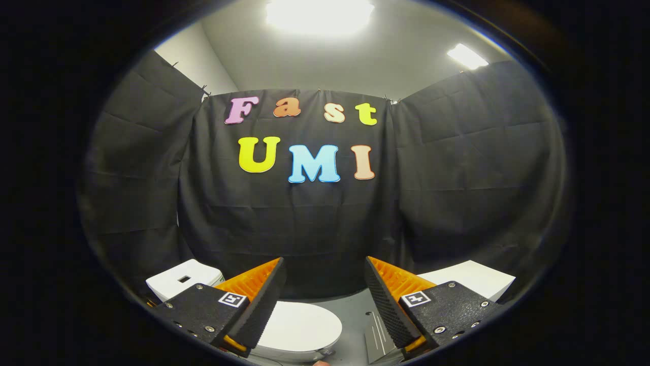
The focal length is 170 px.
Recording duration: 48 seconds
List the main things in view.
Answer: In view are colourful letters, black curtains, ceiling lights, a round white surface, white box-like objects and two gripper jaws.
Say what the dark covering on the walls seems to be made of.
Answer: It seems to be made of fabric, hanging like a curtain.
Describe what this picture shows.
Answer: A fisheye view shows a gripper with two black and orange jaws facing a black curtain with colourful letters on it, beneath a lit ceiling.
Measure the point at (307, 238) to the grey floor near (355, 309), straight line. (in meters) Tell me briefly.
Answer: Roughly 0.734 m.
Depth ordering question: the point at (218, 90) in front of the point at (307, 238) relative to the camera? (Y/N)
Answer: N
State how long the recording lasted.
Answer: 48 seconds
please estimate depth for the point at (221, 142)
(in meters) Tell me briefly.
Answer: 1.060 m.
How far does the point at (362, 299) lie from the point of view of this shot? (in meters) Tell me briefly.
Answer: Looks like 1.027 m.
